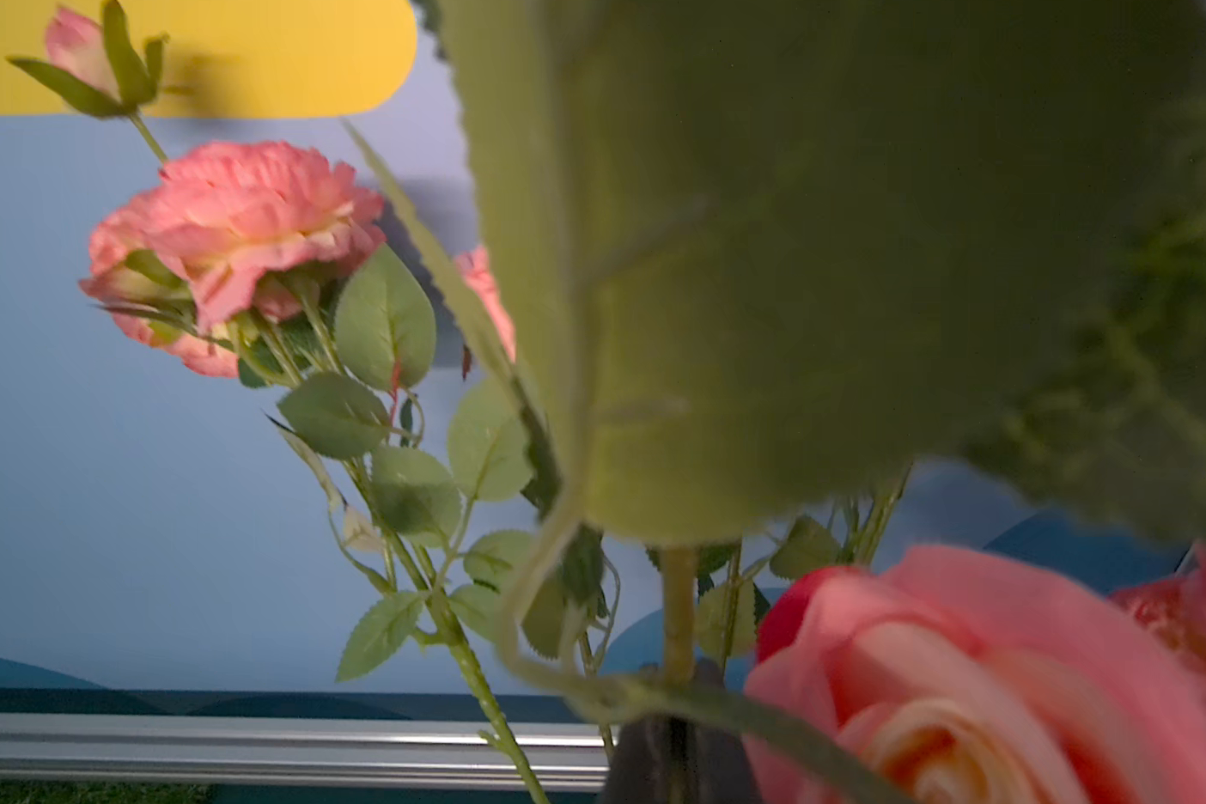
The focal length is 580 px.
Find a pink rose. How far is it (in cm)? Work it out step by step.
Location: (250, 210)
Endpoints: (233, 143), (284, 271)
Apparent size = sqrt((284 - 233)^2 + (271 - 143)^2) = 138 px
Real size ≈ 4.4 cm
Depth = focal length * real size / apparent size = 580 * 4.4 / 138 = 18.5 cm
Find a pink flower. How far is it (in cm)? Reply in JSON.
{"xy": [73, 39], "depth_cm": 20.1}
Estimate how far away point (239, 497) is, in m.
0.388
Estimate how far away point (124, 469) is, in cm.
37.7
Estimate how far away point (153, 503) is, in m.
0.394
